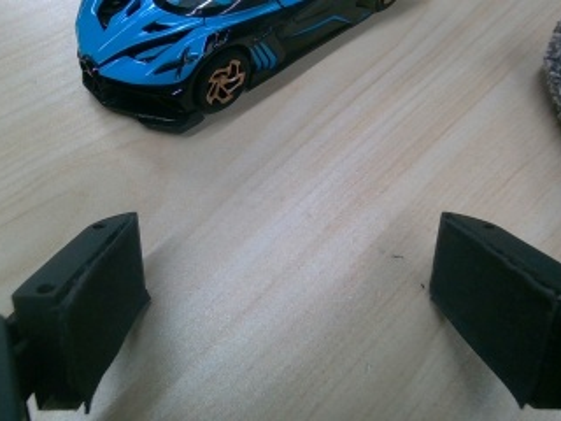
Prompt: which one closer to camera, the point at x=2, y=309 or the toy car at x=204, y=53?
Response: The point at x=2, y=309

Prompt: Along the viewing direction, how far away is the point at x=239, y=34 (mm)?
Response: About 122 millimeters

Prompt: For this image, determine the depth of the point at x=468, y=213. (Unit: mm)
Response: About 122 millimeters

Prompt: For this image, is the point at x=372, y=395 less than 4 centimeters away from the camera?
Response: Nope

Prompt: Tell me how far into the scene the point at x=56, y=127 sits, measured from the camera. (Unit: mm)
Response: About 126 millimeters

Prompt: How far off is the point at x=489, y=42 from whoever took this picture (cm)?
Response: About 16.3 centimeters

